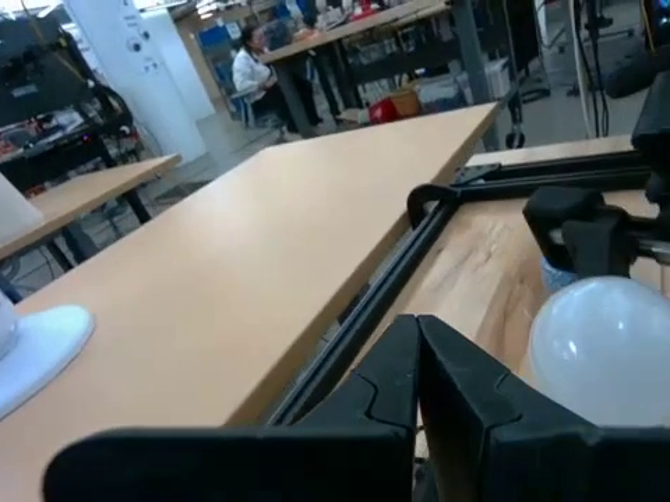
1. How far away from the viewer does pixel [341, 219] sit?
~701 millimeters
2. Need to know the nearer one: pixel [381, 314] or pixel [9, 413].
pixel [381, 314]
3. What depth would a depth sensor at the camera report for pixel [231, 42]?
~4681 millimeters
